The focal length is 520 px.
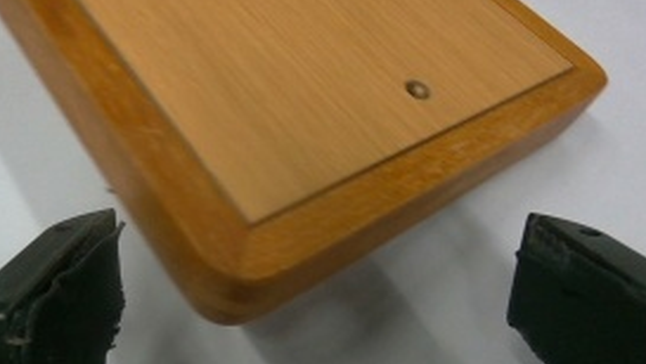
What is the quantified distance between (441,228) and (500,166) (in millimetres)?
21

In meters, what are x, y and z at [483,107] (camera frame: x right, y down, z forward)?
(0.036, -0.017, 0.122)

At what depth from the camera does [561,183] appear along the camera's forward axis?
14.8 cm

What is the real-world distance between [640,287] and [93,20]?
110 mm

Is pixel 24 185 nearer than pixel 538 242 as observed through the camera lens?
No

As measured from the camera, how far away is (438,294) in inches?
4.94

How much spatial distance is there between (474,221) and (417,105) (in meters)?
0.038

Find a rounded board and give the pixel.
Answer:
(282, 86)

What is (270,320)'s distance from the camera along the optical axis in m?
0.116

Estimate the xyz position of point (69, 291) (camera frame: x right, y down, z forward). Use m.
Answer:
(-0.035, 0.015, 0.068)

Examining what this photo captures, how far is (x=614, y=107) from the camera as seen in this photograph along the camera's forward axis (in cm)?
16.5

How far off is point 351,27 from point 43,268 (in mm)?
92

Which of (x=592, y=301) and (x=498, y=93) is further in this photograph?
(x=498, y=93)

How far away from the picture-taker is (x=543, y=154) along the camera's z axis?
152mm

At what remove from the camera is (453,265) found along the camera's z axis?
0.130 metres

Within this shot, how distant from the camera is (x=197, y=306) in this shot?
0.095 meters

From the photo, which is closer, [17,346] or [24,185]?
[17,346]

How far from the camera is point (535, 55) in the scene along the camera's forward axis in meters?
0.136
